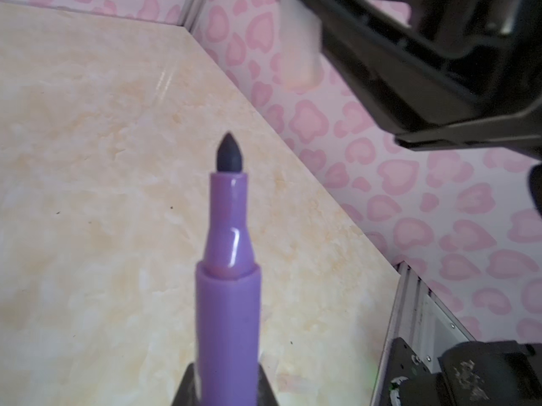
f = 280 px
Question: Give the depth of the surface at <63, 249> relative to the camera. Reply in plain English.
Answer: About 23.3 cm.

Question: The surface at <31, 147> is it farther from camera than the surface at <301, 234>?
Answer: No.

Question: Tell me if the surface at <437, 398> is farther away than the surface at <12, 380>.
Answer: Yes.

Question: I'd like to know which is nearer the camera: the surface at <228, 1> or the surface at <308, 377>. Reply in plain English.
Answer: The surface at <308, 377> is nearer the lens.

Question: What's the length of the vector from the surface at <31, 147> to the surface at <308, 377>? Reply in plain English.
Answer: It's about 39.0 cm.

